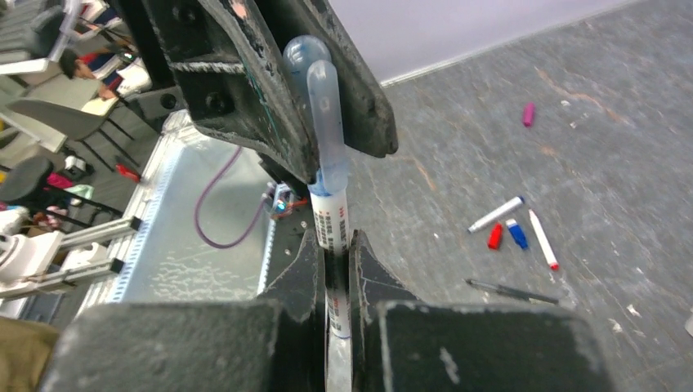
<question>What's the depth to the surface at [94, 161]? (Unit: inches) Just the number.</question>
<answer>117.0</answer>
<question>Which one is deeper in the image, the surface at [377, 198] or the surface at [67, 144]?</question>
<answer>surface at [67, 144]</answer>
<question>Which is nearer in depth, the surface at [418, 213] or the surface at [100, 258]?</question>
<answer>surface at [418, 213]</answer>
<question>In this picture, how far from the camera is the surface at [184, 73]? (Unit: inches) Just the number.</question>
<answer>4.8</answer>
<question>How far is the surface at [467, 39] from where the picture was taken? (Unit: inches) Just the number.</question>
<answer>29.0</answer>
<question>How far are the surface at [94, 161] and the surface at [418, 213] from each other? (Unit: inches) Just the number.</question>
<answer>130.9</answer>
